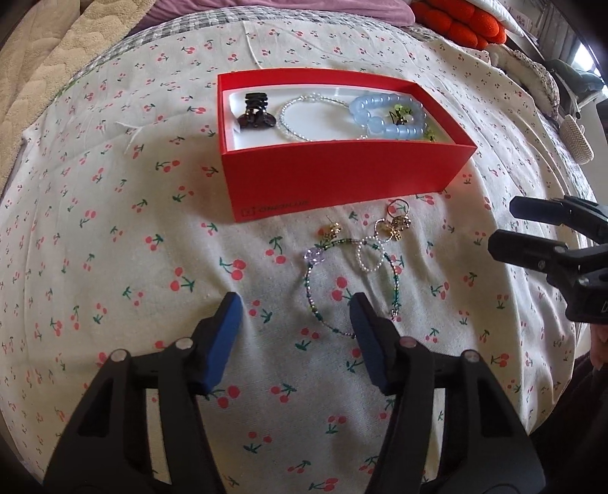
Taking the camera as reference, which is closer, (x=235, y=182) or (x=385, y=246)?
(x=235, y=182)

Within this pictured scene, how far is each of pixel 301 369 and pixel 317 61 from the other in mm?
340

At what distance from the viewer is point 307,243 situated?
0.143m

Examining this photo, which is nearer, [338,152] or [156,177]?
[338,152]

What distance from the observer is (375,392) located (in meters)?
0.105

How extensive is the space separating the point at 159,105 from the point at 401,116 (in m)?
0.224

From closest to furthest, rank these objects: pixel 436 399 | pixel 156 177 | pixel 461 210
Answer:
1. pixel 436 399
2. pixel 156 177
3. pixel 461 210

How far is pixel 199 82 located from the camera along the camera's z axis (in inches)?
7.83

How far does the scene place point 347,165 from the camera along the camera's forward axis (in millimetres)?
119

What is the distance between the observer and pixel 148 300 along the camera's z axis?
0.112 m

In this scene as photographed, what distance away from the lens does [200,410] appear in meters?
0.089

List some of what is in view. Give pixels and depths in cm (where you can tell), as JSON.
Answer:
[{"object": "red box", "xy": [334, 178], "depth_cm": 12.8}, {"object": "small pearl ring", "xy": [368, 256]}, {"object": "thin pearl bracelet", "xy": [300, 113]}, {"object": "green beaded bracelet", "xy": [315, 304]}, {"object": "blue bead bracelet", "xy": [384, 115]}]

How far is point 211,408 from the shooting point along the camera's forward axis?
91 millimetres

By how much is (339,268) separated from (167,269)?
0.335 feet

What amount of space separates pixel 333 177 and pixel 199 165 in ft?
0.317

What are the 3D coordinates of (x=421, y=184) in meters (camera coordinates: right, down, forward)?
(0.098, -0.043, 0.156)

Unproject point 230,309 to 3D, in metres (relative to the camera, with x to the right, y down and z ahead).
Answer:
(-0.029, 0.032, 0.101)

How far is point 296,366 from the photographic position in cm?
11.1
